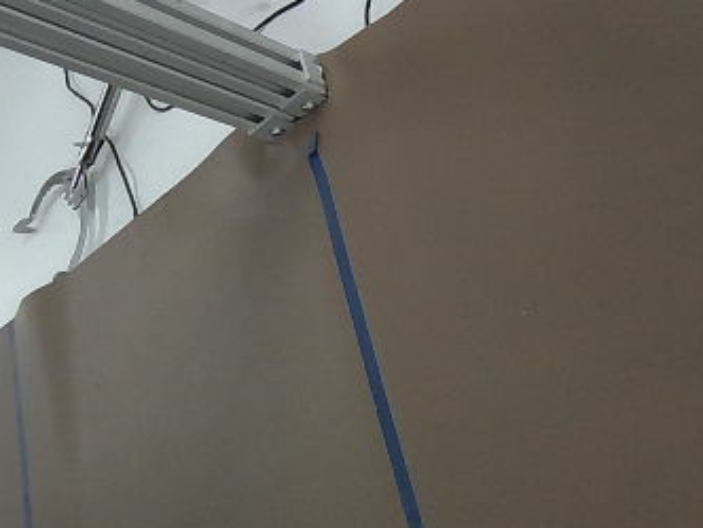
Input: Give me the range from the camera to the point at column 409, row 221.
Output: 59.8 cm
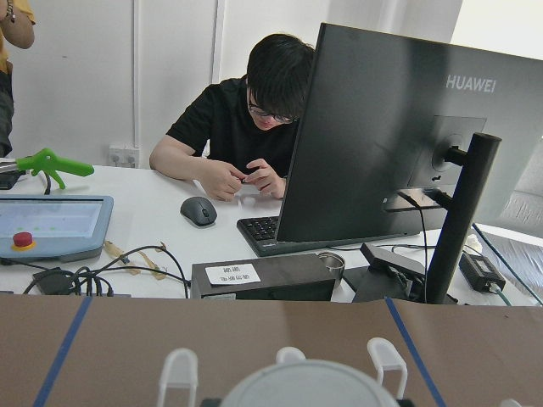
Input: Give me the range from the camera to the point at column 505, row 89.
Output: 62.2 cm
